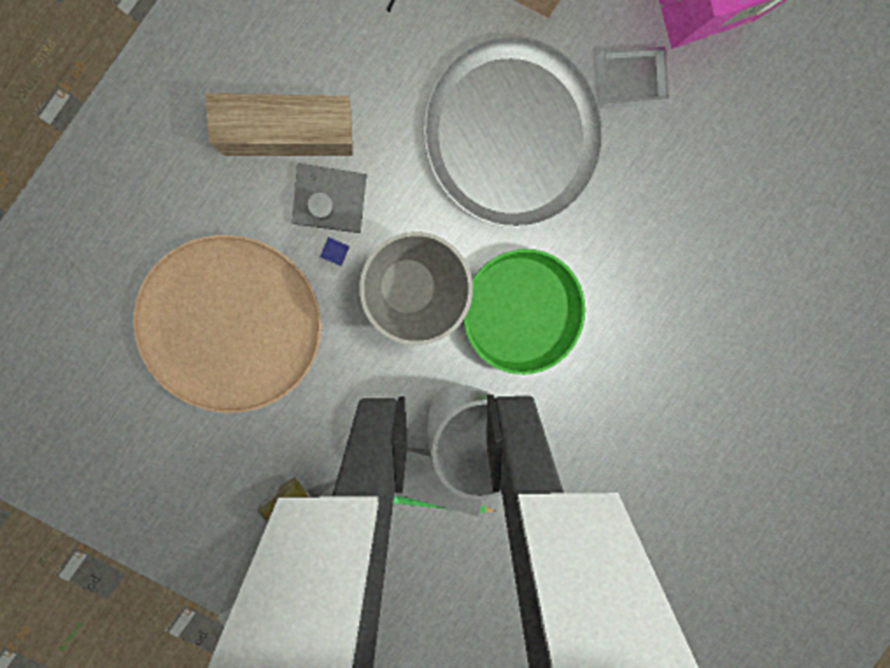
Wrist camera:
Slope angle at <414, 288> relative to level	0°
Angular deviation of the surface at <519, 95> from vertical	90°
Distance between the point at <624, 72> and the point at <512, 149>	14 centimeters
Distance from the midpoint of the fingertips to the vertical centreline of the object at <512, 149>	22 centimeters
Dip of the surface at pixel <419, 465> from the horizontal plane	19°
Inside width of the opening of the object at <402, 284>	9 centimeters
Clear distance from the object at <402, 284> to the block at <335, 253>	3 centimeters
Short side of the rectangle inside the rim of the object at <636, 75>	4 centimeters
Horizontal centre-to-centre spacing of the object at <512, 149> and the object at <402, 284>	18 centimeters
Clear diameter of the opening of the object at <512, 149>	18 centimeters
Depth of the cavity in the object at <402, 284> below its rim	10 centimeters
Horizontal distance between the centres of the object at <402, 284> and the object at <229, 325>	17 centimeters
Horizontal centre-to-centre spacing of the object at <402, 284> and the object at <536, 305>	12 centimeters
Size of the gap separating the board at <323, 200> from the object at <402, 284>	3 centimeters
